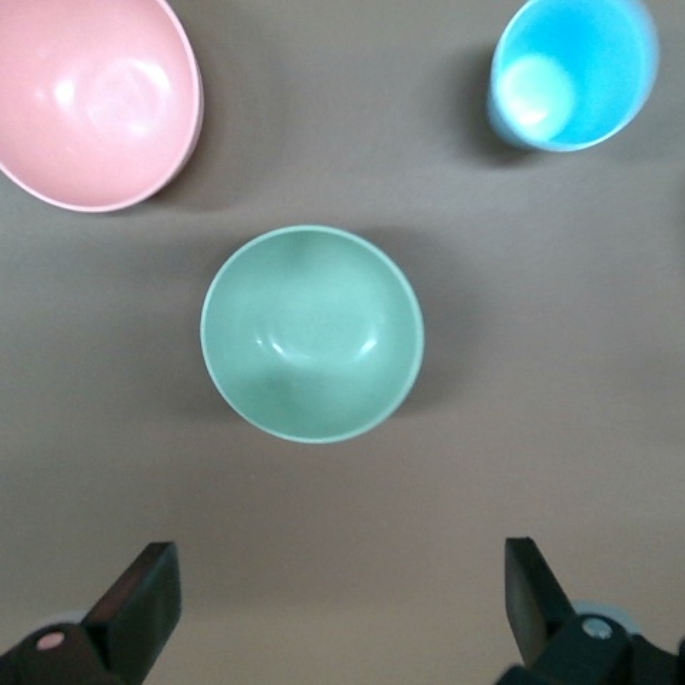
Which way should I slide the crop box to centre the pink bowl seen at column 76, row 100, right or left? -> Left.
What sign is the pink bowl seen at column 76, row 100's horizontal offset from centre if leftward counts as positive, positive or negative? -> Positive.
